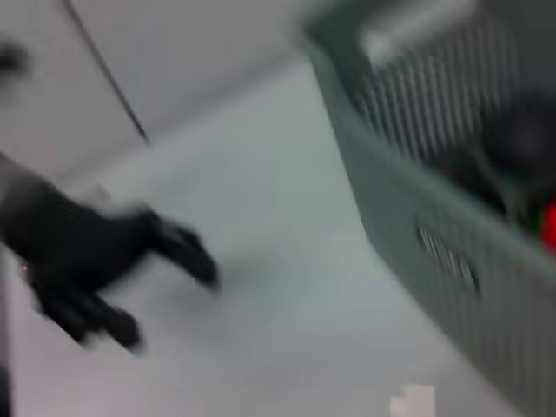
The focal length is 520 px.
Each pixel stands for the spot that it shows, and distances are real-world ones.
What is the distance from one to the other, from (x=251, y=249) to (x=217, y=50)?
0.392 meters

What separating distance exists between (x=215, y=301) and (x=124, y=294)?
0.106m

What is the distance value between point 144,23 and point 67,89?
0.141 metres

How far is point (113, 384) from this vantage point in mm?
457

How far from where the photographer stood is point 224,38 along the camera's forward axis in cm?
78.1

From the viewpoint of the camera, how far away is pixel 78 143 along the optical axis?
775mm

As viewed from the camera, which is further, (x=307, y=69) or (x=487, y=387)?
(x=307, y=69)

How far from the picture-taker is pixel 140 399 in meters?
0.438

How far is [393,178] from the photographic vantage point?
31.7cm

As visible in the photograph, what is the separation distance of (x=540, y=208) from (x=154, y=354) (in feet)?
1.143

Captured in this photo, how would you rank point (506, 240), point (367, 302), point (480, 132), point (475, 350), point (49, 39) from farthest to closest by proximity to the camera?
point (49, 39), point (480, 132), point (367, 302), point (475, 350), point (506, 240)

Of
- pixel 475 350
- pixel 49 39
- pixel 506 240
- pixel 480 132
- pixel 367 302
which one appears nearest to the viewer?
pixel 506 240

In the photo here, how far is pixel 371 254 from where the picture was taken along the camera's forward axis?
467mm

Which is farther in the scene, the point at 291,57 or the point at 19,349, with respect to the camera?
the point at 291,57

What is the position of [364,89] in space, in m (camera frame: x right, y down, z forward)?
(0.071, -0.106, 0.462)

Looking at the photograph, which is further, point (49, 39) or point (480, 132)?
point (49, 39)

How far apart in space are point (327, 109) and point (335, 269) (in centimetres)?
17.6

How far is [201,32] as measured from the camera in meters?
0.763

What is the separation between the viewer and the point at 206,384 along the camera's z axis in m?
0.428

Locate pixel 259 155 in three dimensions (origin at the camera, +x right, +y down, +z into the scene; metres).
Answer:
(-0.028, -0.065, 0.623)

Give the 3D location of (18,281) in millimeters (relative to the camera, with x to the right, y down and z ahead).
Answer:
(-297, 80, 597)

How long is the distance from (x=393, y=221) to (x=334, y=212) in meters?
0.159

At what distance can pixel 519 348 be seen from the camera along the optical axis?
0.977ft
